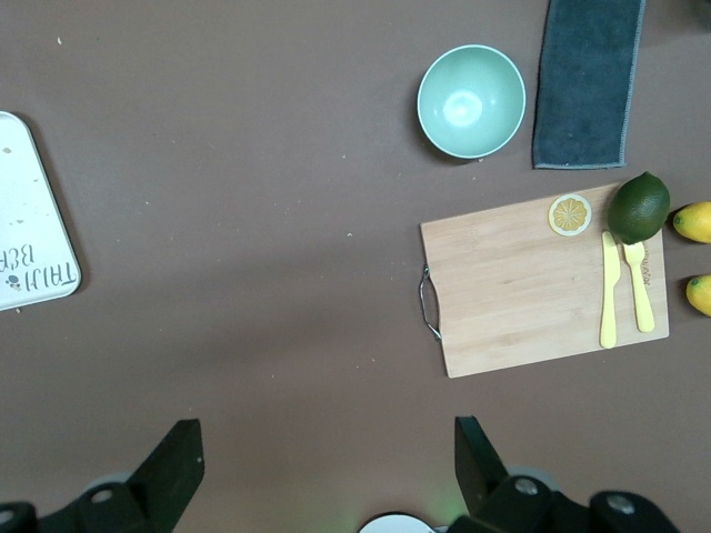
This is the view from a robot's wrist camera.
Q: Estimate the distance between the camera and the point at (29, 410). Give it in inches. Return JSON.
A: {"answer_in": 26.4}
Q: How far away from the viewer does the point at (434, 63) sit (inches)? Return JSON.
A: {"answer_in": 20.7}
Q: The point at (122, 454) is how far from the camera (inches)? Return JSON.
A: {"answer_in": 26.9}
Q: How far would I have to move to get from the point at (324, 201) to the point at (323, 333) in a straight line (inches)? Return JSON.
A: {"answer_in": 7.6}
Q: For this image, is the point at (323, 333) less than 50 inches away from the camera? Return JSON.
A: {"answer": true}
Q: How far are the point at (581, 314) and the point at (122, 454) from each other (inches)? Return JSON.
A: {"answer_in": 29.2}
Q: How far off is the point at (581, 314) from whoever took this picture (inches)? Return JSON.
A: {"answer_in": 24.4}
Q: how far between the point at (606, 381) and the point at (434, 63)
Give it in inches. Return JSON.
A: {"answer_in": 20.5}
